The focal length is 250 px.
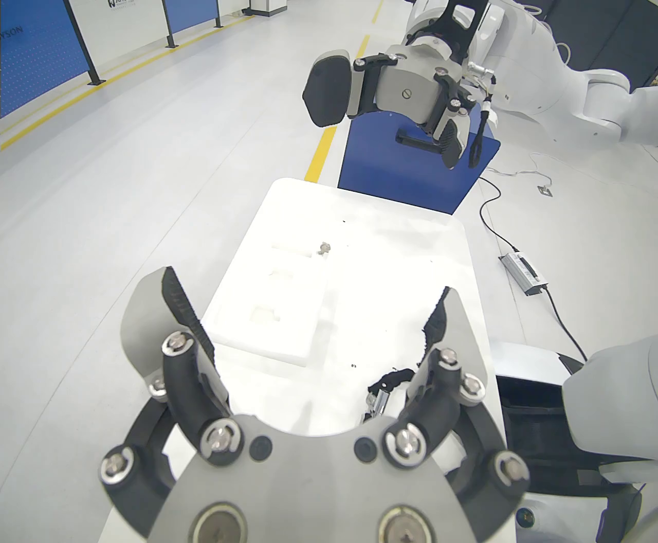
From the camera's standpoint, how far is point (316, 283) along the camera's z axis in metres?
0.518

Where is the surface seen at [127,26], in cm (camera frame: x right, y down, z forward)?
(-212.8, -283.2, 246.0)

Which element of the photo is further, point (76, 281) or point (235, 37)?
point (235, 37)

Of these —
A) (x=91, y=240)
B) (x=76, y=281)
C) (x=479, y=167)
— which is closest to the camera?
(x=479, y=167)

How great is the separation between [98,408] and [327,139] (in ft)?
7.567

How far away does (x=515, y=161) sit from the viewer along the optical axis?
2391 mm

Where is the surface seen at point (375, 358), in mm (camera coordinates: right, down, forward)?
(119, 160, 478)

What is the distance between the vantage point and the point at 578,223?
6.283 feet

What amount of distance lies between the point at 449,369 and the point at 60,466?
1289mm

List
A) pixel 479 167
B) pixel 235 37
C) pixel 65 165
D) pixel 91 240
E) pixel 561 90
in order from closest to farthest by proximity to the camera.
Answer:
pixel 561 90, pixel 479 167, pixel 91 240, pixel 65 165, pixel 235 37

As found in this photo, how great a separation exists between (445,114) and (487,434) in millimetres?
228

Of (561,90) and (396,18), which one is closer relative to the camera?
(561,90)

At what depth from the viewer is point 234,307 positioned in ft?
1.541

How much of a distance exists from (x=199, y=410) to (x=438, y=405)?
68mm

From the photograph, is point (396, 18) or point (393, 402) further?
point (396, 18)

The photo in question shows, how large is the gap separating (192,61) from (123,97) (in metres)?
1.215

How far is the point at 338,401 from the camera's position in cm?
42.4

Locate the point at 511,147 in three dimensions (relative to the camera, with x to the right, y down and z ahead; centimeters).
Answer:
(215.6, -140.7, 256.3)

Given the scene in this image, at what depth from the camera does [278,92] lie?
2.598 m

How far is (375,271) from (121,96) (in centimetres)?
316.2

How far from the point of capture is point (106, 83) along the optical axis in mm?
2405

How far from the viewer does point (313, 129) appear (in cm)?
220.6

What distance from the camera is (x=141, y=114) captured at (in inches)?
81.80
